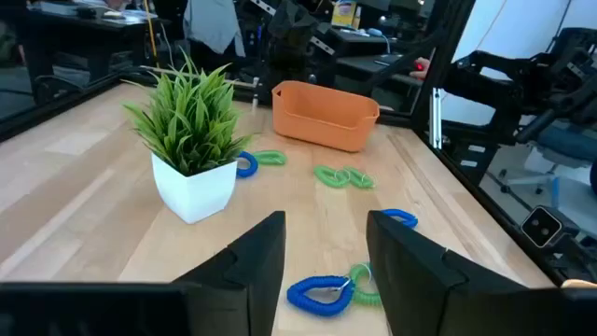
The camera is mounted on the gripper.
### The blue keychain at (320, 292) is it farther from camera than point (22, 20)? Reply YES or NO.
NO

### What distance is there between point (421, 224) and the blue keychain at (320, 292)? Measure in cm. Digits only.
19.8

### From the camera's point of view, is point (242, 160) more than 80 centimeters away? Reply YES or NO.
NO

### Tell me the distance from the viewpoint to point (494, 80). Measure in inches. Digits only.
29.5

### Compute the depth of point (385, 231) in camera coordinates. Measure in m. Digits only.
0.095

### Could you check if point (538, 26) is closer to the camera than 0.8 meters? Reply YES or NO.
NO

